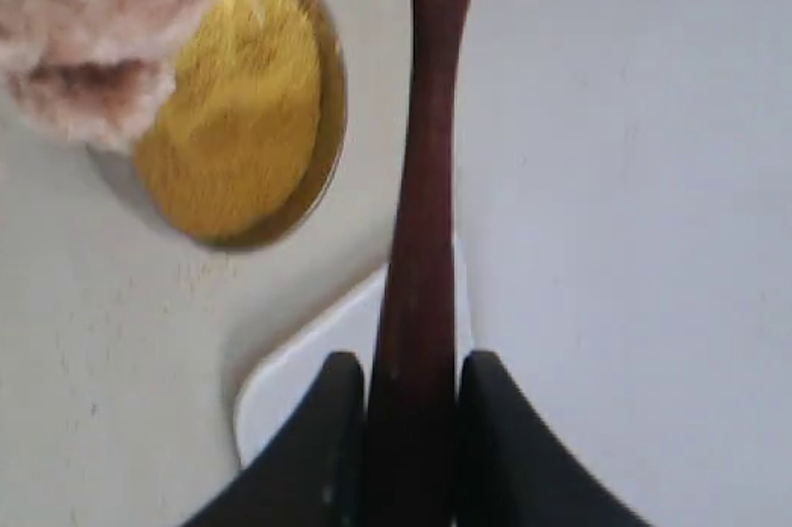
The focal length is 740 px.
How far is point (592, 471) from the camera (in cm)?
64.8
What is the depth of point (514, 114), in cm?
59.0
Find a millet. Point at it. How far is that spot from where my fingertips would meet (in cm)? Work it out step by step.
Where the fingertips would meet: at (411, 406), depth ≈ 12.0 cm
Millet: at (238, 103), depth ≈ 37.3 cm
Ahead = object depth − fingertip depth = 37.3 − 12.0 = 25.3 cm
Right of the fingertips ≈ -8.7 cm
Down from the fingertips ≈ -8.4 cm
Straight-line distance = √(ahead² + right² + down²) = √(25.3² + (-8.7)² + (-8.4)²) = 28.0 cm
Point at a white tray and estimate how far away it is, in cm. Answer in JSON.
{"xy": [289, 383], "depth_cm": 48.7}
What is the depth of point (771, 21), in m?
0.458
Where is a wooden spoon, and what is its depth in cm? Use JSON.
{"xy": [426, 179], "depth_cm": 11.1}
